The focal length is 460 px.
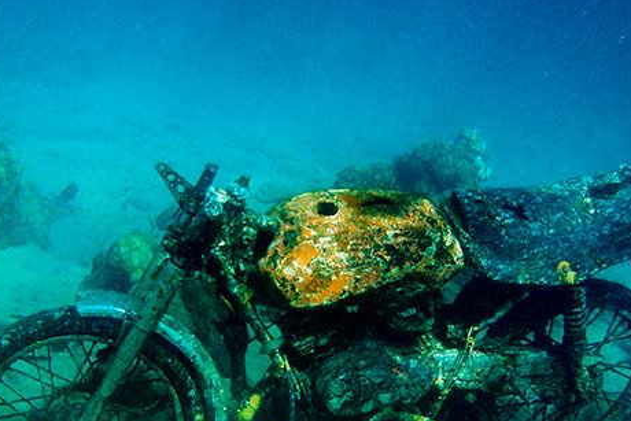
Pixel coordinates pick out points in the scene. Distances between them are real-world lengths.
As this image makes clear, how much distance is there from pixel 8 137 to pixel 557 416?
21900 millimetres

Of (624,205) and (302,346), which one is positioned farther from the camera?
(624,205)

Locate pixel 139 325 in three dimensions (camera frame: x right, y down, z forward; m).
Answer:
(-0.96, 0.64, 2.56)

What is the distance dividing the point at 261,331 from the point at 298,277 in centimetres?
38

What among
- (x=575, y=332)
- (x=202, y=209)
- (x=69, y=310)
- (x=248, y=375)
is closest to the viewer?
(x=202, y=209)

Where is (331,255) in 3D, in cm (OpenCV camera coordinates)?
(9, 25, 247)

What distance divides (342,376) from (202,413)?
0.97 meters

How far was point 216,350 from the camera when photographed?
3.20 meters

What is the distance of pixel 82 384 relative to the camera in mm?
3005

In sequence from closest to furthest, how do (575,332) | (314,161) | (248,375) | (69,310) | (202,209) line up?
(202,209) → (69,310) → (575,332) → (248,375) → (314,161)

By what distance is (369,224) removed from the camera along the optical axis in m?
2.61

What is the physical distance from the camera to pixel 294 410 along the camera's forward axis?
8.97 feet

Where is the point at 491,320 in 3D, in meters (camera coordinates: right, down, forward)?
(1.38, 0.86, 3.47)

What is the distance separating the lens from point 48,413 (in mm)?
2879

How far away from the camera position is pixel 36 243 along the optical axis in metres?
11.3

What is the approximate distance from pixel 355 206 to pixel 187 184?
3.22ft

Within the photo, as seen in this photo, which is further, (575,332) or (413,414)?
(575,332)

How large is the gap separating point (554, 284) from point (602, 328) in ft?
21.5

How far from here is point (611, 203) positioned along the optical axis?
3645 mm

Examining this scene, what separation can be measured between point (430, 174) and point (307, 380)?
951 centimetres

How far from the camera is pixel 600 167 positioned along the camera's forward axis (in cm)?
3083

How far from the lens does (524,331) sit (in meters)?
3.94
